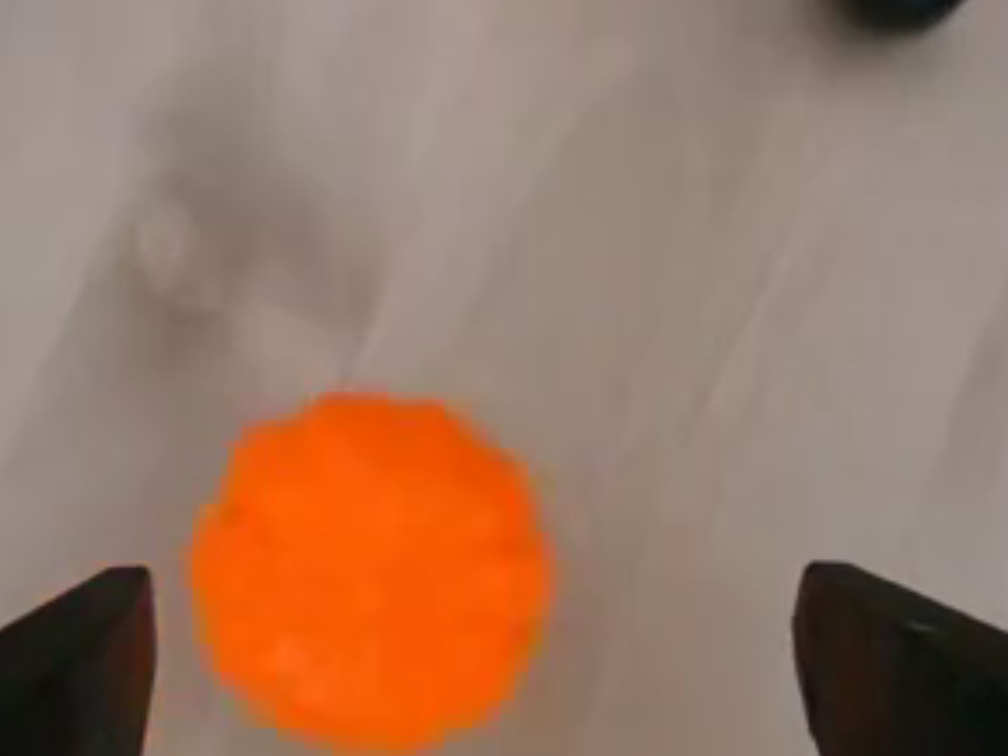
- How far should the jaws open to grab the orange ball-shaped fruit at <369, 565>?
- 5.0 cm
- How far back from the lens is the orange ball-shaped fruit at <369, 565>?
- 15.4 cm
